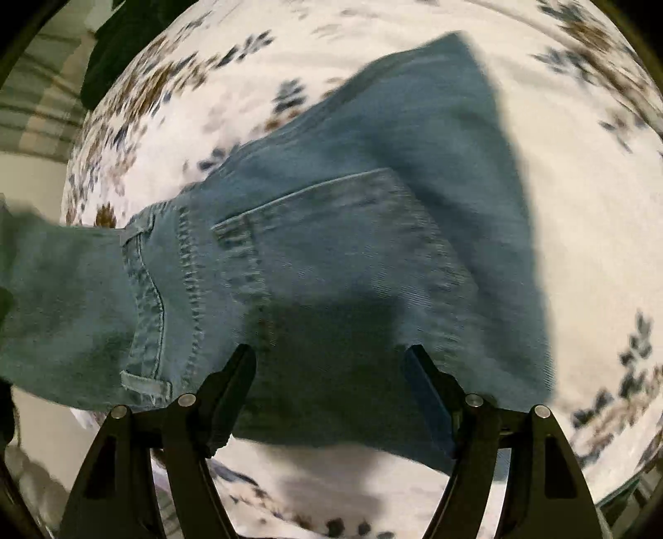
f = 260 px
From the viewpoint, the point at column 364, row 224 is farther than the point at column 158, row 420 by approximately 6.9cm.
